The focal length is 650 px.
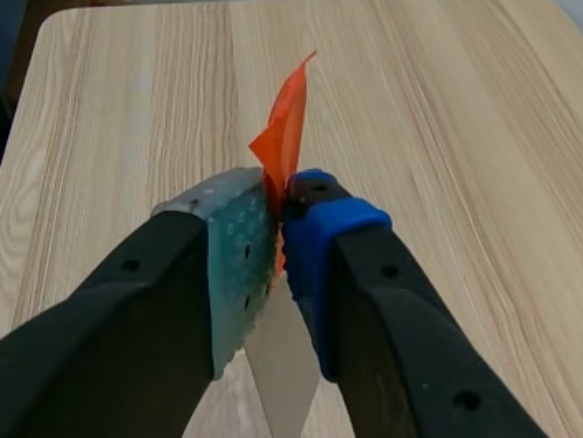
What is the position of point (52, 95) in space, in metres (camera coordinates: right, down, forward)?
(-0.225, -0.117, 0.622)

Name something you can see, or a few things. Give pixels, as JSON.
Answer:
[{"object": "sheet", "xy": [287, 382]}]

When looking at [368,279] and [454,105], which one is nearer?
[368,279]

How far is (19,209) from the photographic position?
52.5 centimetres

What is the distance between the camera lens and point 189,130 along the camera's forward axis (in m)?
0.586

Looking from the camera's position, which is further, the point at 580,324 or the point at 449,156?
the point at 449,156

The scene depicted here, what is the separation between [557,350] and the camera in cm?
42.9

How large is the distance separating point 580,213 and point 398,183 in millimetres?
150

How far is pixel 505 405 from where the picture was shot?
0.066m

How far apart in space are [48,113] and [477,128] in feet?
1.290

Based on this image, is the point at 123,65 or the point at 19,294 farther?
the point at 123,65

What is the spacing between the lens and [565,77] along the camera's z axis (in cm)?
63.1

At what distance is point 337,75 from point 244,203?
21.39 inches

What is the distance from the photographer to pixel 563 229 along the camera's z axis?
0.499m

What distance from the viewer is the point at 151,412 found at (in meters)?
0.092

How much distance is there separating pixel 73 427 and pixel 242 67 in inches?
23.72

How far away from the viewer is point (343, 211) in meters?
0.106

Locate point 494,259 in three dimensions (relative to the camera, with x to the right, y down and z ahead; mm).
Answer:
(153, 30, 481)
